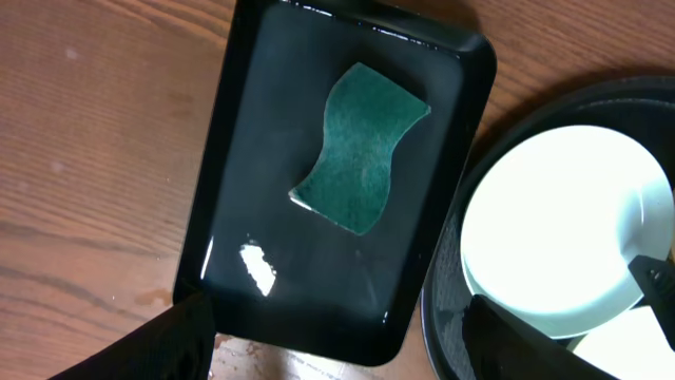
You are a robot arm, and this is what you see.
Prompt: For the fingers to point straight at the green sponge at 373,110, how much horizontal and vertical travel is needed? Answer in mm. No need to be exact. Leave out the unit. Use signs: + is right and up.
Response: 26, 14

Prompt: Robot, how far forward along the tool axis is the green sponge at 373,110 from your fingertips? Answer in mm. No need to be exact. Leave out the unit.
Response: 184

